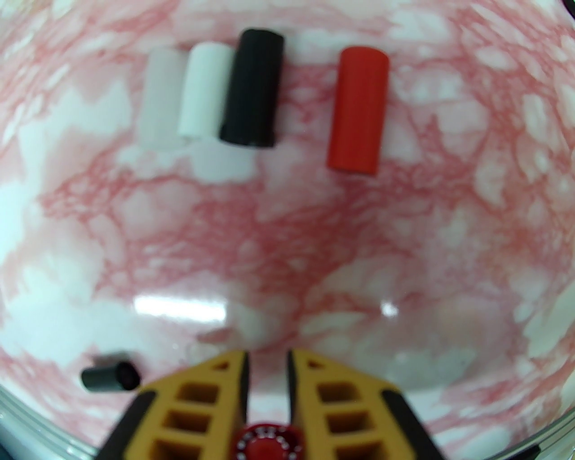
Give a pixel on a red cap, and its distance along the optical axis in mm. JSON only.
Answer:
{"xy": [357, 110], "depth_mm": 78}

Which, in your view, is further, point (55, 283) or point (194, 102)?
point (55, 283)

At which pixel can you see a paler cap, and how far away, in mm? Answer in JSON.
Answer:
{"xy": [160, 98], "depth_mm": 98}

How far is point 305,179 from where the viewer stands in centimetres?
9.5

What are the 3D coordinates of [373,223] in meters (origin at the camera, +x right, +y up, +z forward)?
(0.033, -0.002, 0.093)

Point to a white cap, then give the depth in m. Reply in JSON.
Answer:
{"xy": [204, 92], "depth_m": 0.084}

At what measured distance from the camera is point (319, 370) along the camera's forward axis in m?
0.073

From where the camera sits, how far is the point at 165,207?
0.336 feet

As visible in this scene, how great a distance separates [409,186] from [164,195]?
84mm

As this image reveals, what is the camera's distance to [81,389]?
124 mm

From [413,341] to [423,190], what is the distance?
5.6cm

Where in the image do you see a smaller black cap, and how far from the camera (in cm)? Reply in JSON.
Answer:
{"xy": [110, 376], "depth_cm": 10.2}

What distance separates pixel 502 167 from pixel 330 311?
0.276ft

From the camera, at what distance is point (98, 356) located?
4.60 inches

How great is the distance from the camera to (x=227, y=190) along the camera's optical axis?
0.323 ft

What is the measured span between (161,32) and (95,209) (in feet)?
0.252

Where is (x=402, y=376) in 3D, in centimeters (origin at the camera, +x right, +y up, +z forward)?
(5.3, -6.4, 9.7)

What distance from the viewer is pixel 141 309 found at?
109 millimetres

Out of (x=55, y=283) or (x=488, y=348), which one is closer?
(x=488, y=348)

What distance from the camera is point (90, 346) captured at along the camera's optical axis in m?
0.117
